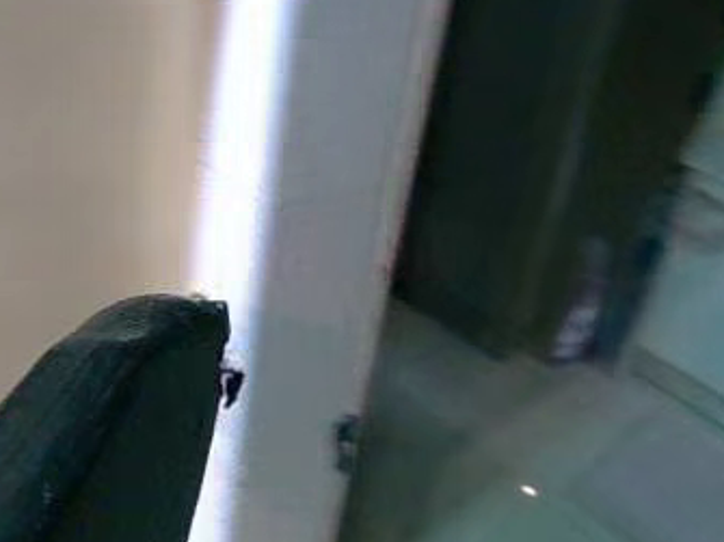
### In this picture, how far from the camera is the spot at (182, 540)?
Approximately 0.09 m

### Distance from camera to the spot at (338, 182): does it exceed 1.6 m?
No

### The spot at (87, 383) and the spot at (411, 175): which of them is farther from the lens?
The spot at (411, 175)

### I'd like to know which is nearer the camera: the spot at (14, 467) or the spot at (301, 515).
The spot at (14, 467)

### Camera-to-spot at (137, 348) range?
Approximately 0.08 m

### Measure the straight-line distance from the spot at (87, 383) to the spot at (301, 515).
Approximately 0.85 m

